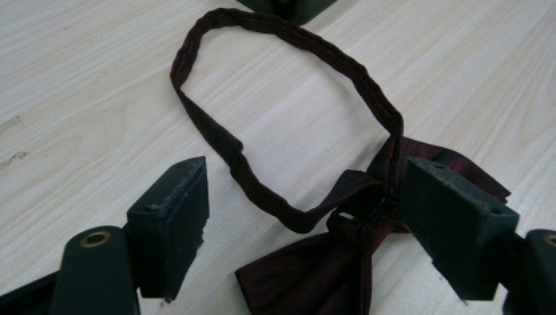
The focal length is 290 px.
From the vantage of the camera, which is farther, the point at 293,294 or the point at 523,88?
the point at 523,88

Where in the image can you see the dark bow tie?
(330, 264)

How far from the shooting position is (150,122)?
170 millimetres

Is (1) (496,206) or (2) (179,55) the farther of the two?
(2) (179,55)

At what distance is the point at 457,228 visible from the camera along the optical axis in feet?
0.236

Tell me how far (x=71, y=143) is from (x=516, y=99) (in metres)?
0.267

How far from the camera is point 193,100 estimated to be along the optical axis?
0.178 metres

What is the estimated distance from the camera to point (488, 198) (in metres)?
0.070

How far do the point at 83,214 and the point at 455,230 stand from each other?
6.29 inches

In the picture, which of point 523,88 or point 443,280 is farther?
point 523,88

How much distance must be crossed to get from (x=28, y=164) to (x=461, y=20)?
0.975 ft

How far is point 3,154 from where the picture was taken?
161mm

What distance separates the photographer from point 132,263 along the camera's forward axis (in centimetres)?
6.4

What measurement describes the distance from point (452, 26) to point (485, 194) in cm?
18.9

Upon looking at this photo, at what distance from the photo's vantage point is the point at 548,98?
0.178 m

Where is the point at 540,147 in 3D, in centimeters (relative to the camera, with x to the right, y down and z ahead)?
(14.8, -0.6, 16.2)

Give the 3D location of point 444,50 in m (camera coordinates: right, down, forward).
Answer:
(0.115, -0.074, 0.198)

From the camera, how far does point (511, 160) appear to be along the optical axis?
0.518 ft
